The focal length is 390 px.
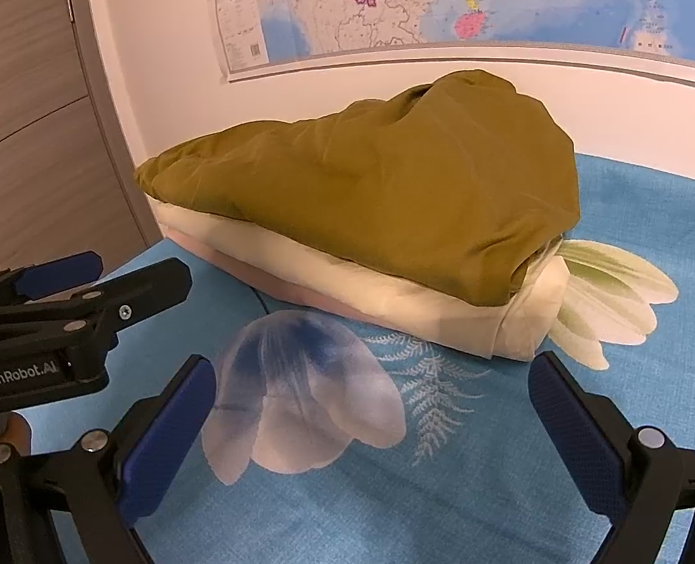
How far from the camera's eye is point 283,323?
27.9 centimetres

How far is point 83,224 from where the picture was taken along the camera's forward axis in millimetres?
1110

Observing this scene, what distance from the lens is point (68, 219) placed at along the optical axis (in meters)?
1.064

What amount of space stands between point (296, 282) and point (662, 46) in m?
0.348

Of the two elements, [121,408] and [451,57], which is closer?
[121,408]

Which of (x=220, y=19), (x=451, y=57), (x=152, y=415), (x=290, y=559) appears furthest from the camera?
(x=220, y=19)

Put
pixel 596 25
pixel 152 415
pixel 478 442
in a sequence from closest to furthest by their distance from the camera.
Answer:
pixel 152 415 → pixel 478 442 → pixel 596 25

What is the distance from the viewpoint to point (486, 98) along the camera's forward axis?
28.5 centimetres

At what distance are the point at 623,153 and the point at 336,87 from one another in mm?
350

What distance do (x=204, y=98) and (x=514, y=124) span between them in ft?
2.086

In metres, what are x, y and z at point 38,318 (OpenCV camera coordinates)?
(-0.111, 0.015, 0.107)

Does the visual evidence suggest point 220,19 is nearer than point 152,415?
No

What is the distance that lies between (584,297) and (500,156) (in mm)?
115

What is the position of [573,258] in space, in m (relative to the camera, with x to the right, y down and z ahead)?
(0.175, -0.016, 0.267)

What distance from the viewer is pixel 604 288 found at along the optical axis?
0.236m

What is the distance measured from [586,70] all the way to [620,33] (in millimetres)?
49

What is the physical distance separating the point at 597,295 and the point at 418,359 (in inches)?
5.39

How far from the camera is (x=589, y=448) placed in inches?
2.72

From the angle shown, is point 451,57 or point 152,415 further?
point 451,57

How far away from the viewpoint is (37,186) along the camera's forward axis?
95.6cm

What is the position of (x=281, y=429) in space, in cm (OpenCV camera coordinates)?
(-3.8, 8.4, 21.0)

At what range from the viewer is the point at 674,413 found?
15.1 centimetres

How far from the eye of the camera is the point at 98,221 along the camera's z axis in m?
1.149
